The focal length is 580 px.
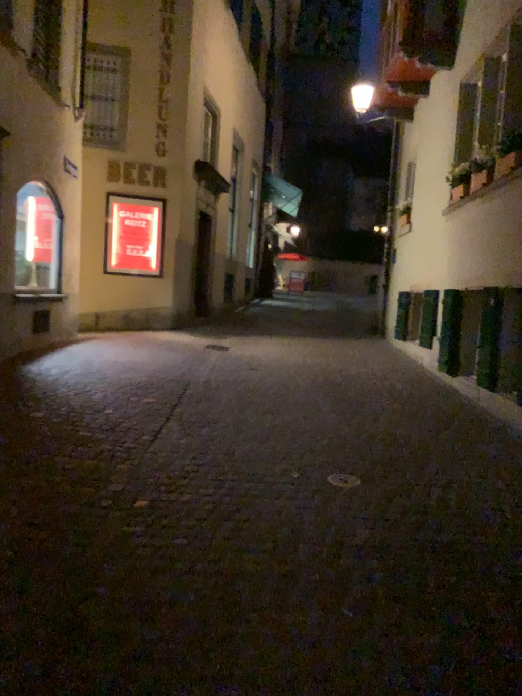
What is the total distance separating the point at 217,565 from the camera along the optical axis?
2572 mm

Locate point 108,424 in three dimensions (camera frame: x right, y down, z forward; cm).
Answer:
(-118, 65, 454)

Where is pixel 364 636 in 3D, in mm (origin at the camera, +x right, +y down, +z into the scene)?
(377, 1068, 2102)

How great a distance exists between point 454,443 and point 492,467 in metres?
0.53

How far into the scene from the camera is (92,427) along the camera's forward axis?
449 cm

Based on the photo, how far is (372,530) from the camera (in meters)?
2.99

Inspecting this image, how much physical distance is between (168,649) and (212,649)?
5.9 inches

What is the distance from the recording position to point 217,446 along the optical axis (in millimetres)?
4207

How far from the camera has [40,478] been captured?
10.9ft

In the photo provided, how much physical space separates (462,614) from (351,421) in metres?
2.71

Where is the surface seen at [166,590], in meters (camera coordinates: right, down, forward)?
(-0.38, 1.01, 2.35)

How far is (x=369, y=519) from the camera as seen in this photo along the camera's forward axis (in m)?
3.12

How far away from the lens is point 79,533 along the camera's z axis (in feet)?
9.20

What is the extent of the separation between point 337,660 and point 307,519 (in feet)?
3.73

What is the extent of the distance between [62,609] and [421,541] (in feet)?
5.52

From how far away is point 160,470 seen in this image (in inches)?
146

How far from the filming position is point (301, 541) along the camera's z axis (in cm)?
284
